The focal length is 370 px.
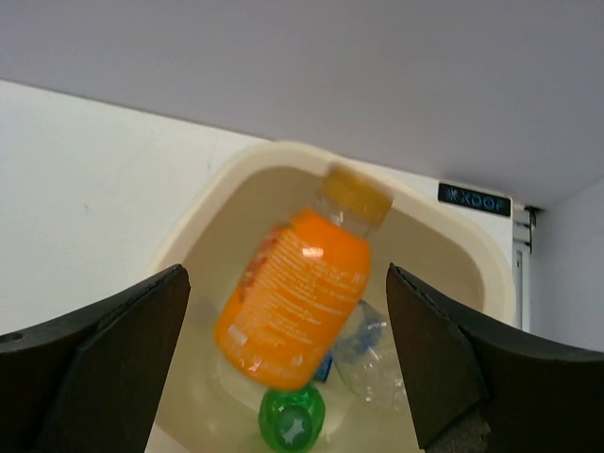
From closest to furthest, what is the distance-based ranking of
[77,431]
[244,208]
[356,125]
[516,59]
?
1. [77,431]
2. [244,208]
3. [516,59]
4. [356,125]

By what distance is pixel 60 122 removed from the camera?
54.4 cm

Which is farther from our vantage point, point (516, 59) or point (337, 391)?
point (337, 391)

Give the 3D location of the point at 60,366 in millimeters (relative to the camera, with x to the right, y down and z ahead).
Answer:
(-46, 26, 70)

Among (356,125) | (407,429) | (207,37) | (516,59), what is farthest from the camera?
(356,125)

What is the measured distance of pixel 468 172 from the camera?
1.714ft

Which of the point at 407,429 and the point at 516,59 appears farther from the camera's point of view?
the point at 516,59

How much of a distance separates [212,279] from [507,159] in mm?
410

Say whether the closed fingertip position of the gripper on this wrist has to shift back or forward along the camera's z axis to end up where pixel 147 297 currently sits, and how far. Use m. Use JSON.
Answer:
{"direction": "back", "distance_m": 0.041}

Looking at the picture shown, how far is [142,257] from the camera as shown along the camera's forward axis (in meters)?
0.48

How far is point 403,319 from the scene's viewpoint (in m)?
0.12

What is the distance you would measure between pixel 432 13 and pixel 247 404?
1.444 ft

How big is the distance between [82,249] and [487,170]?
0.56 meters

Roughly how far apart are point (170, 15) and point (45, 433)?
0.42 metres

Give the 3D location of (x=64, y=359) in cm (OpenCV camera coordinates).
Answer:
(-4.6, 2.5, 7.1)

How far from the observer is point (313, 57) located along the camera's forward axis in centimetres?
39.5

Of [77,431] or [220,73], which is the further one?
[220,73]

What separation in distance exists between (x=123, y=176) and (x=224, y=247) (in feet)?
1.08

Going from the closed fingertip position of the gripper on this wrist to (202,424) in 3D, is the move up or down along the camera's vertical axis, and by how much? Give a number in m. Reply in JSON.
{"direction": "down", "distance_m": 0.167}

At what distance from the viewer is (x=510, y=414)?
0.06 m

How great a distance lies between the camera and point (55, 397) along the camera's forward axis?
0.225ft

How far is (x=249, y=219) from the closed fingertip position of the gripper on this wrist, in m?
0.14

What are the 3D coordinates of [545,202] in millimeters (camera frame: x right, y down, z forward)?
(365, -45, 550)

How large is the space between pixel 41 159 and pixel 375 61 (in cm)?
47.4

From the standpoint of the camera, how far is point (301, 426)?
0.28 meters

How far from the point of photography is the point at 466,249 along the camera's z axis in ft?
0.77

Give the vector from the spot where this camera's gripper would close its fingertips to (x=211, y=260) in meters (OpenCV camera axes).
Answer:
(-0.058, 0.004, 0.114)
